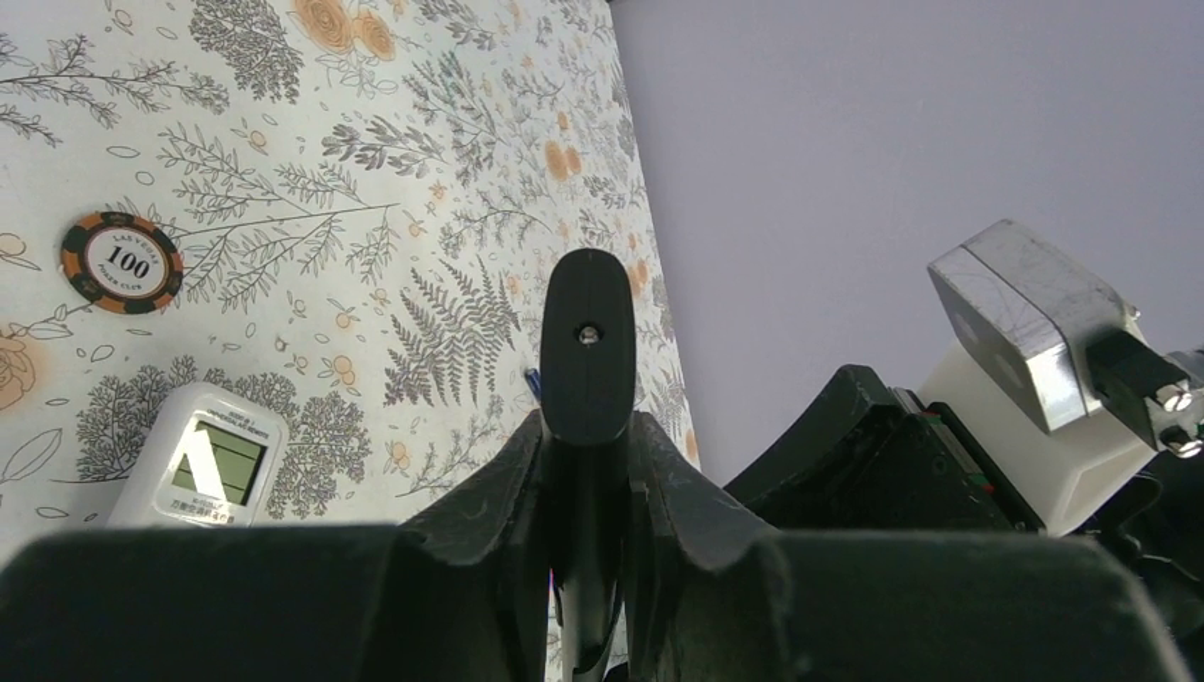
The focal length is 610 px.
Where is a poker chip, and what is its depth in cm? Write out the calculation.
Position in the image: (122, 263)
Endpoints: (122, 213), (122, 313)
Span in pixels = 313 - 213 = 100 px
Real span: about 3.9 cm
Depth = focal length * real span / span in pixels = 610 * 3.9 / 100 = 23.8 cm
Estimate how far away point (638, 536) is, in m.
0.097
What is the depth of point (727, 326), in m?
0.813
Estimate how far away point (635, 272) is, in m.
0.720
